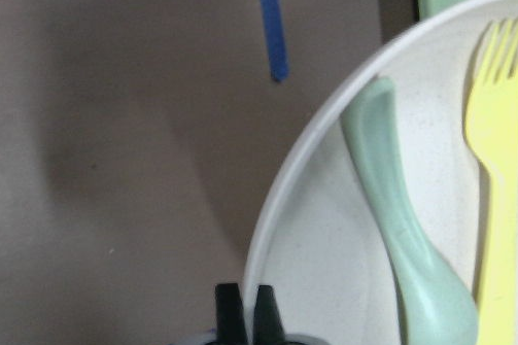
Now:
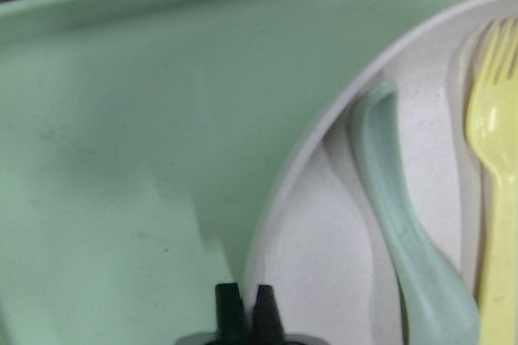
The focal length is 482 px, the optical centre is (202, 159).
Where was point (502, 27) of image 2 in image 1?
moved
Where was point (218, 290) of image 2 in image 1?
on the gripper
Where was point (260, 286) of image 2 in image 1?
on the gripper
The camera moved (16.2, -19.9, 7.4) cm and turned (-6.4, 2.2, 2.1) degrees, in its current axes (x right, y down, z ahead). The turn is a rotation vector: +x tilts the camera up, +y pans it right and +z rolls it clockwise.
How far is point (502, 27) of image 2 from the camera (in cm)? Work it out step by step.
In image 1: it moved, so can't triangulate
Depth: about 17.7 cm
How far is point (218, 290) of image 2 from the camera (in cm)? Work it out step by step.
In image 1: it moves with the camera, so can't triangulate
Depth: about 14.1 cm
